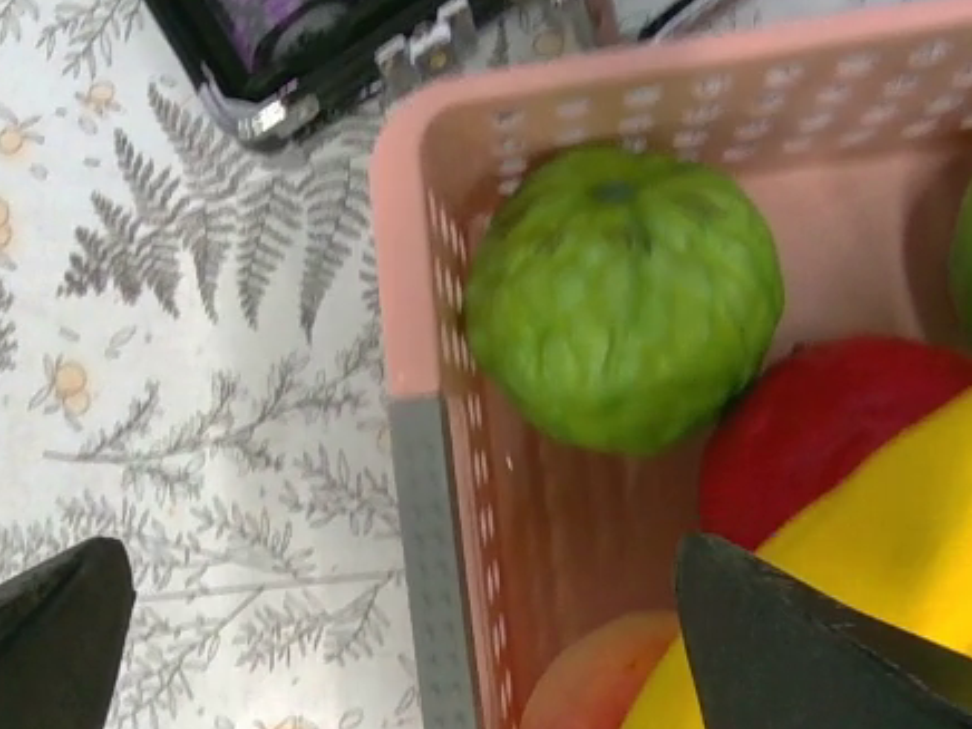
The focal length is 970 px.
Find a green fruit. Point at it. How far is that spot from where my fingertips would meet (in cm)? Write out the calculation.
Where the fingertips would meet: at (400, 560), depth ≈ 14.9 cm
Green fruit: at (623, 308), depth ≈ 20.2 cm
Ahead = object depth - fingertip depth = 20.2 - 14.9 = 5.3 cm
Right of the fingertips ≈ 4.6 cm
Down from the fingertips ≈ -4.6 cm
Straight-line distance = √(ahead² + right² + down²) = √(5.3² + 4.6² + (-4.6)²) = 8.4 cm
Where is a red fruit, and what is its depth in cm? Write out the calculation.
Pixel: (846, 391)
Opposite edges: (700, 504), (918, 341)
Size in the image = √((918 - 700)² + (504 - 341)²) = 272 px
True size ≈ 5.7 cm
Distance from the camera = focal length × true size / size in the image = 970 × 5.7 / 272 = 20.3 cm
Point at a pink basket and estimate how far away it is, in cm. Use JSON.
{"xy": [846, 108], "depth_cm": 22.4}
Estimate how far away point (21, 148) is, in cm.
30.7
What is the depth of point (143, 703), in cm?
29.9
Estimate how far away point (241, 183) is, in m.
0.296
